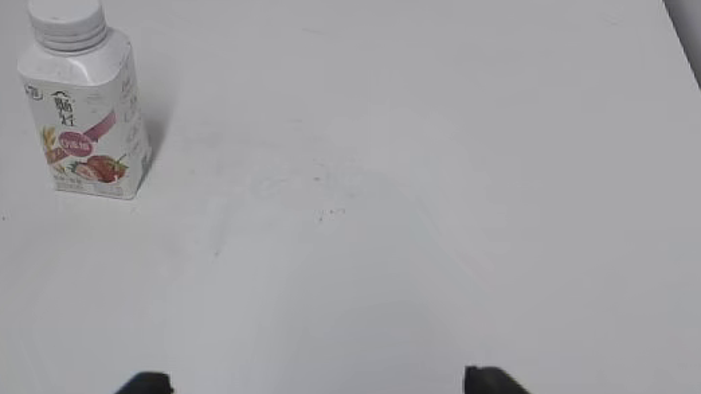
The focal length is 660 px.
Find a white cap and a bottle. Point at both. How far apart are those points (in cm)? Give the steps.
White cap: at (69, 20), depth ~ 35.7 cm
Bottle: at (77, 71), depth ~ 37.2 cm
Gap in the image plane ~ 2.3 cm
Depth gap = 37.2 - 35.7 = 1.5 cm
Total distance = sqrt(gap in the image plane**2 + depth gap**2) = sqrt(2.3**2 + 1.5**2) = 2.7 cm
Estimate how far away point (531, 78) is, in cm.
57.1
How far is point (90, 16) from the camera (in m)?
0.361
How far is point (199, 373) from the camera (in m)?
0.386
